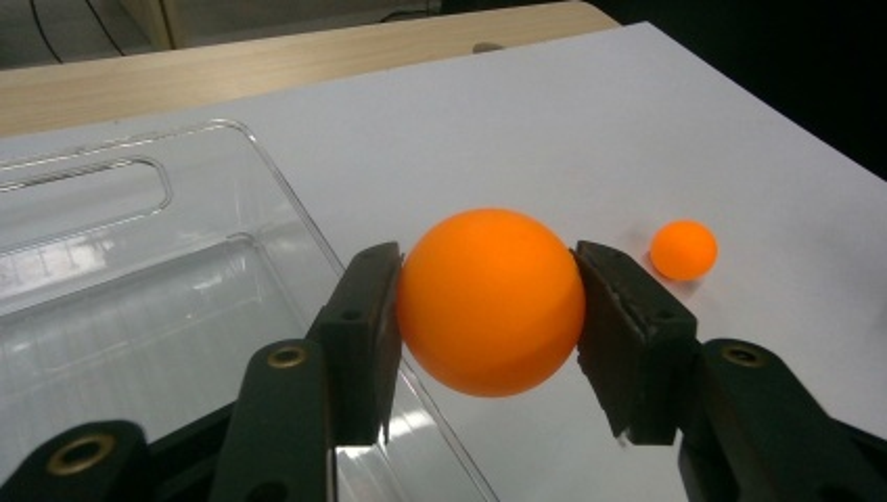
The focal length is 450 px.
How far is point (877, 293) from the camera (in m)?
0.35
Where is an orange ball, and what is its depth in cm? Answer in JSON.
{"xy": [488, 302], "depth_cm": 7.5}
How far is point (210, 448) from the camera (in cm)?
6.4
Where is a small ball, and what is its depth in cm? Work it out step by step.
Position in the image: (685, 249)
Edges: (684, 220), (684, 281)
Apparent size = 281 − 220 = 61 px
Real size ≈ 3.9 cm
Depth = focal length × real size / apparent size = 450 × 3.9 / 61 = 28.8 cm
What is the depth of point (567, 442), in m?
0.22
